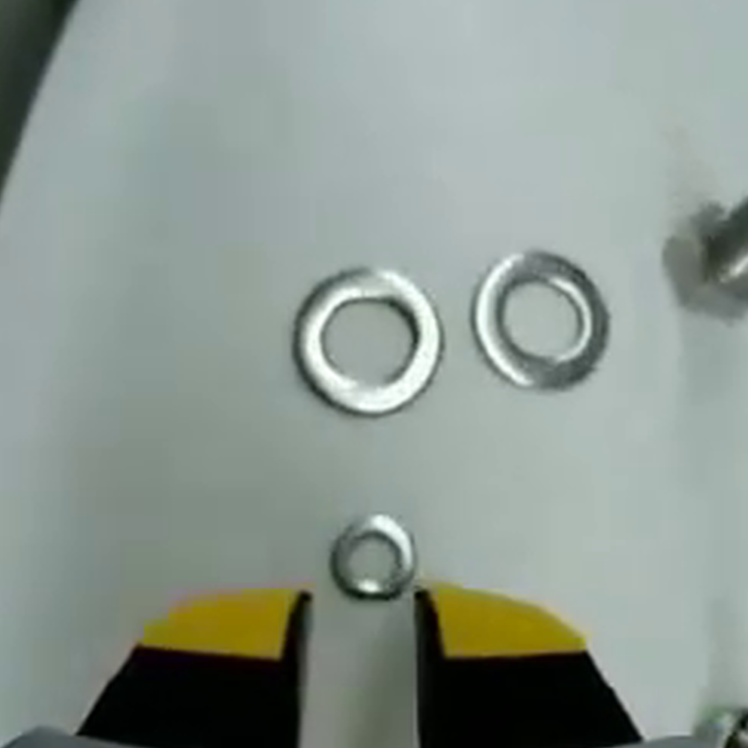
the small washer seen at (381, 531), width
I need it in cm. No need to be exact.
Around 2 cm
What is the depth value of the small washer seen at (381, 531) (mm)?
Around 140 mm
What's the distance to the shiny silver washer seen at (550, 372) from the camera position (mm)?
Around 153 mm
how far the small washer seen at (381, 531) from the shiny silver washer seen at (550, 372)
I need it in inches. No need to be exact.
Around 2 in
